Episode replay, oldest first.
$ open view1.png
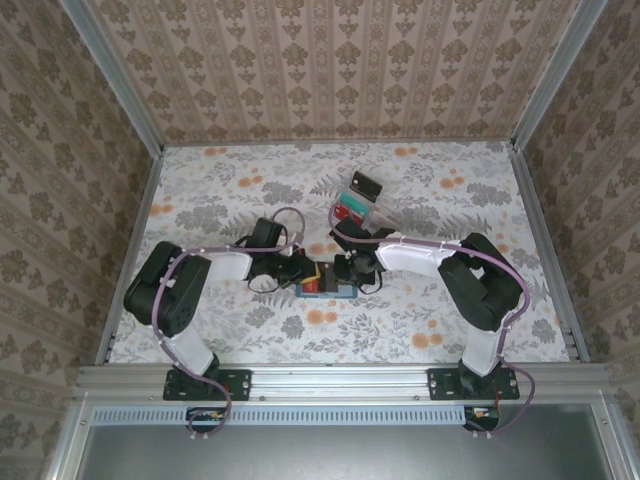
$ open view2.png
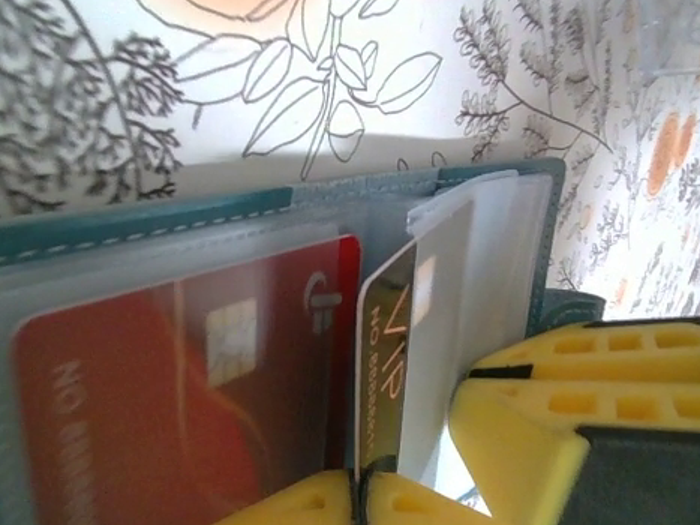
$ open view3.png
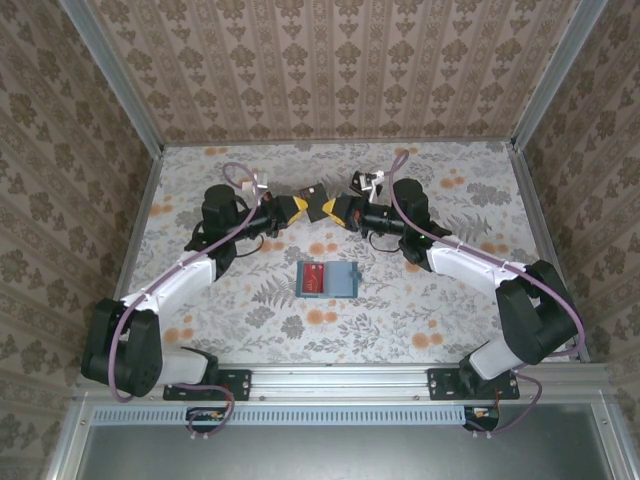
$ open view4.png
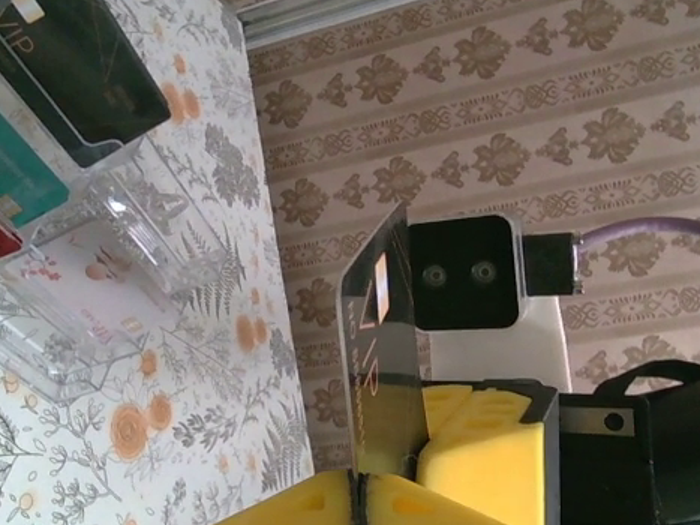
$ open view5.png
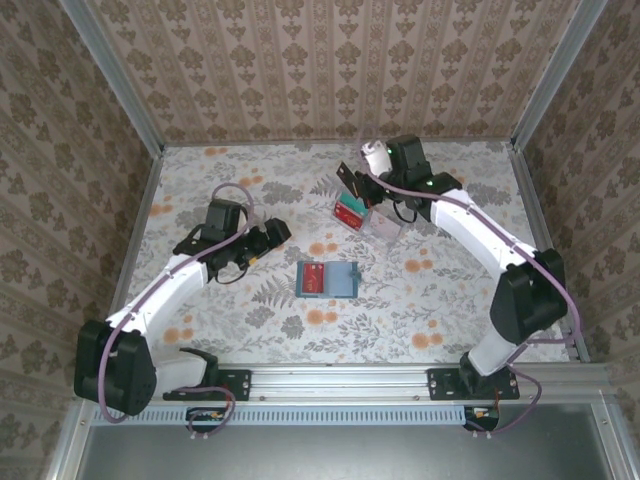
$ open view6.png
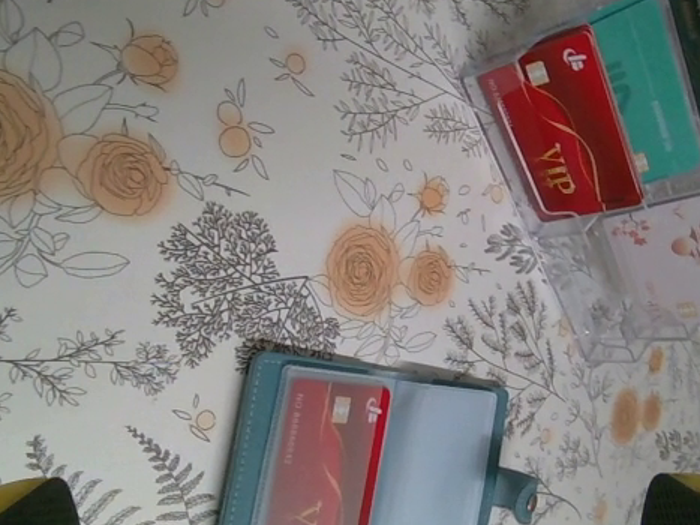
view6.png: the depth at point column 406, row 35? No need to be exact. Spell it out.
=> Two hundred sixty-eight millimetres
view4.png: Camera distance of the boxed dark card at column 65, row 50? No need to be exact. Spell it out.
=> Two hundred sixty-nine millimetres
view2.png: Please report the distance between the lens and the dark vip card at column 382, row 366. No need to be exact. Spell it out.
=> Ninety-one millimetres
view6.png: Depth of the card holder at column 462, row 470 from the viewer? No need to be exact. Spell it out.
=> Two hundred eighty-four millimetres
